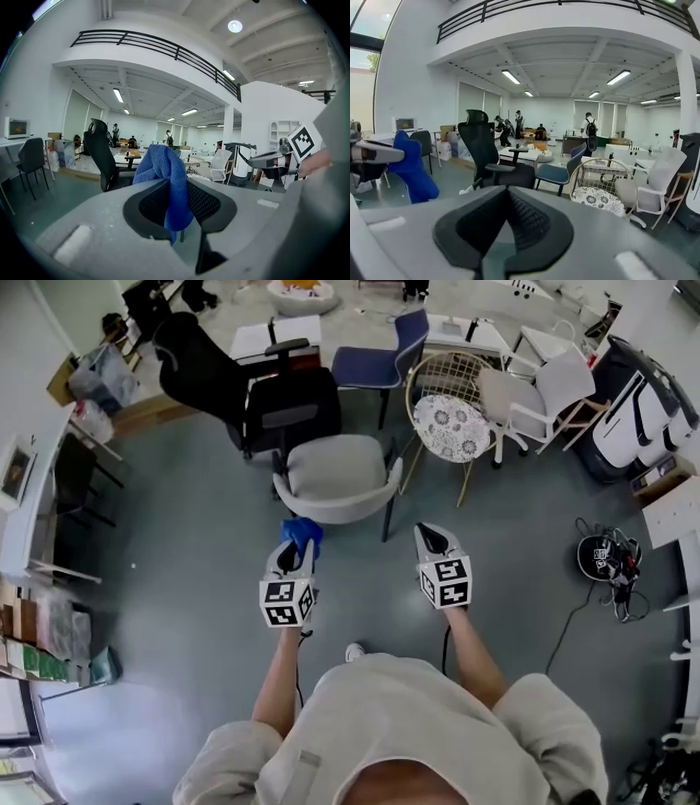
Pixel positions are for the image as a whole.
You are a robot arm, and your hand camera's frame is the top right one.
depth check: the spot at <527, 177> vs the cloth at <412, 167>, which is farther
spot at <527, 177>
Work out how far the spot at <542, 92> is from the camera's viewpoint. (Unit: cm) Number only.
525.4
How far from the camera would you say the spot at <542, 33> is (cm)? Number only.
133.1
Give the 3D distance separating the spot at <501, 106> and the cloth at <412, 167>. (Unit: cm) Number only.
612.1
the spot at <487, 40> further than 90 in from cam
no
